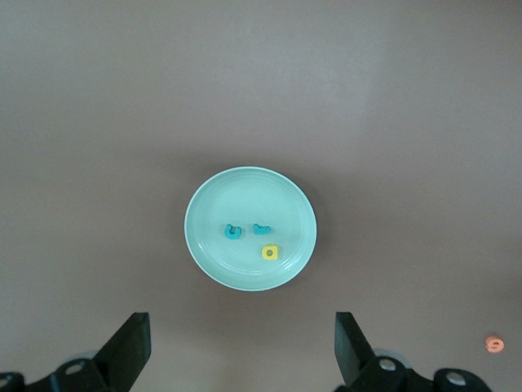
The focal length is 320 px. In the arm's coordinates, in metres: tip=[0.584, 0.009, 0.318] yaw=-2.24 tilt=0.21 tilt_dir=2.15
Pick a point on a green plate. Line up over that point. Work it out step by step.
Green plate: at (203, 237)
Where the gripper would land: (270, 180)
Offset right in the picture ≈ -0.107 m
Offset up in the picture ≈ -0.091 m
Picture right, in the arm's axes = (cos(yaw), sin(yaw)) = (cos(-2.24), sin(-2.24)) = (-0.620, -0.784)
Picture up, in the arm's axes = (-sin(yaw), cos(yaw)) = (0.784, -0.620)
Move = offset right * picture right + offset up * picture up = -0.107 * (-0.620, -0.784) + (-0.091) * (0.784, -0.620) = (-0.005, 0.140) m
Target = tip + move = (0.584, 0.009) + (-0.005, 0.140) = (0.579, 0.149) m
Length of the move = sqrt((-0.005)^2 + 0.140^2) = 0.140 m
Lined up to begin with (within 0.02 m)? 0.140 >= 0.02, so no
